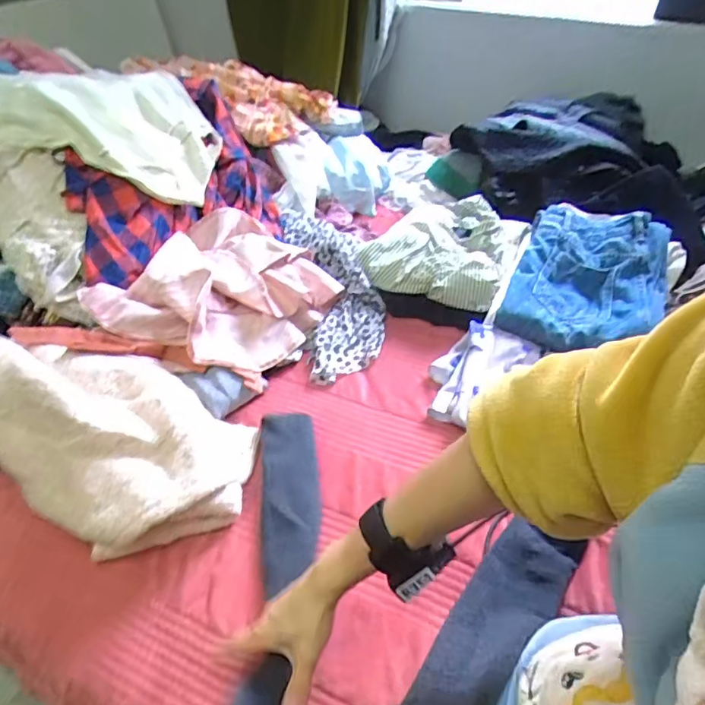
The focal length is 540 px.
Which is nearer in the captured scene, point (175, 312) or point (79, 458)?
point (79, 458)

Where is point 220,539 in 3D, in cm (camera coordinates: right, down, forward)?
(-16.6, 23.5, 67.7)

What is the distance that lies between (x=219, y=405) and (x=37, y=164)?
0.530 metres

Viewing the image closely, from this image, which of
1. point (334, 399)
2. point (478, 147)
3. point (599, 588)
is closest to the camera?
point (599, 588)

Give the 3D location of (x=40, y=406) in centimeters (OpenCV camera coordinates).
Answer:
(-40.1, 7.0, 69.2)

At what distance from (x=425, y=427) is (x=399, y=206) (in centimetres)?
68.4

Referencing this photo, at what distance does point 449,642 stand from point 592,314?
57.6cm

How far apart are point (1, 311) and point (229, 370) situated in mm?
392

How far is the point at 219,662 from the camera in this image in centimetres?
57.6

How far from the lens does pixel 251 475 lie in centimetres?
71.8

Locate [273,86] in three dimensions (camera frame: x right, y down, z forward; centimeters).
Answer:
(-17.3, -58.1, 117.6)

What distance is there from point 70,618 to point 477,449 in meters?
0.534

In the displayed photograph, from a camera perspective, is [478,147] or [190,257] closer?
[190,257]

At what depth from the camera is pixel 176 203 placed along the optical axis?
3.251 feet

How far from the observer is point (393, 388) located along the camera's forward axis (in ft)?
2.807

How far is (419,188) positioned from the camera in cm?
129.1

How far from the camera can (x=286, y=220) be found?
3.450 ft

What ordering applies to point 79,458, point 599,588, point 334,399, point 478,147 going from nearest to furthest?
point 599,588 < point 79,458 < point 334,399 < point 478,147

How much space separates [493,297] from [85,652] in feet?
2.543

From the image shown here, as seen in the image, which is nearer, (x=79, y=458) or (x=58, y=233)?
(x=79, y=458)

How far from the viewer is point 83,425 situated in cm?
67.2

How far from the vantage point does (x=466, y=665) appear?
493 millimetres

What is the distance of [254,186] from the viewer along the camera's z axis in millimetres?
1087
